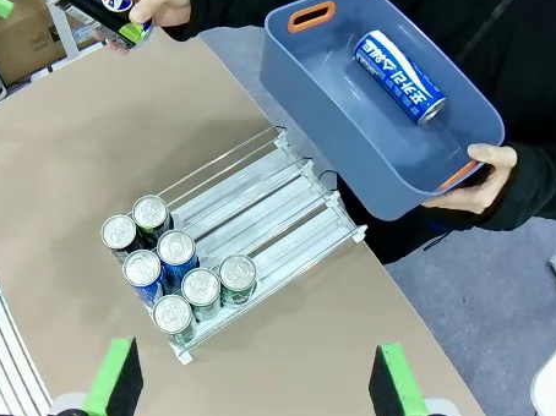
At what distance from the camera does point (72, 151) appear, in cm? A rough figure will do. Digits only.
78
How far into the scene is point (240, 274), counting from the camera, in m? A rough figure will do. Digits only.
0.58
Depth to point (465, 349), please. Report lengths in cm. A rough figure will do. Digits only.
165
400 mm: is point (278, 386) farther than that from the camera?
yep
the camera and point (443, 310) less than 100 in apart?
yep
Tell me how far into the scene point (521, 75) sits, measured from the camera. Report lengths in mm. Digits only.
522
